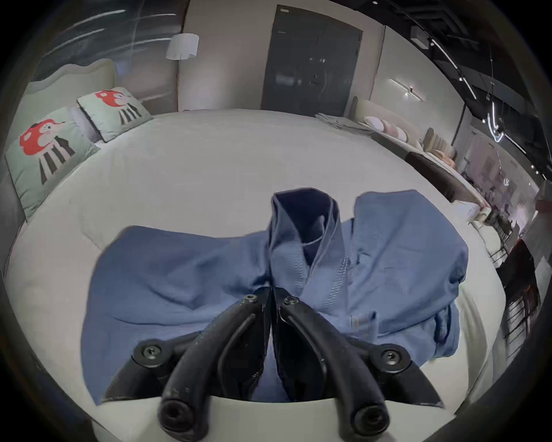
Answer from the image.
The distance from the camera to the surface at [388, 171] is 41.4 cm.
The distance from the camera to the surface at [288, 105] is 221.2 cm.
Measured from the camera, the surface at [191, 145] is 33.7 cm away.
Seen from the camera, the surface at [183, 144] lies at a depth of 34.1 cm.
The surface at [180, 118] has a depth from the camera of 64.4 cm.
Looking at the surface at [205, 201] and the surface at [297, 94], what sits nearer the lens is the surface at [205, 201].
